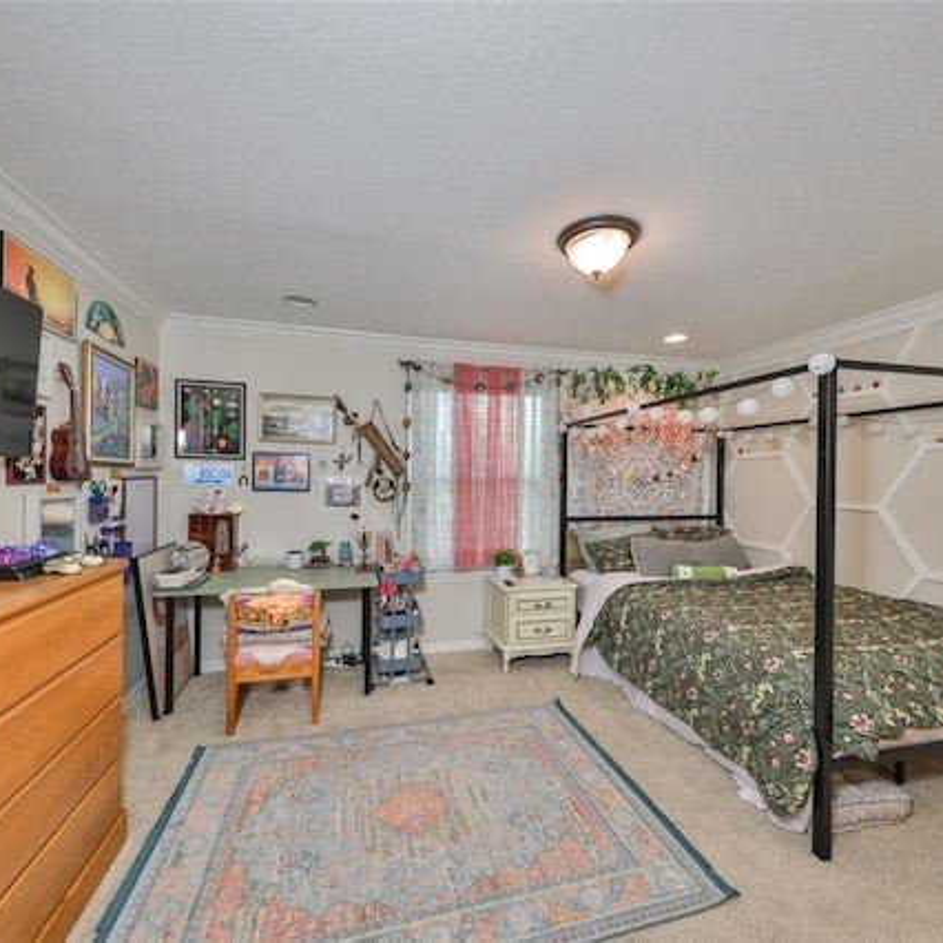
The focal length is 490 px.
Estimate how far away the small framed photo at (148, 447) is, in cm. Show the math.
Opposite edges: (148, 420), (148, 469)
Real size ≈ 31.3 cm
Size in the image = 469 - 420 = 49 px
Depth = focal length × real size / size in the image = 490 × 31.3 / 49 = 313.0 cm
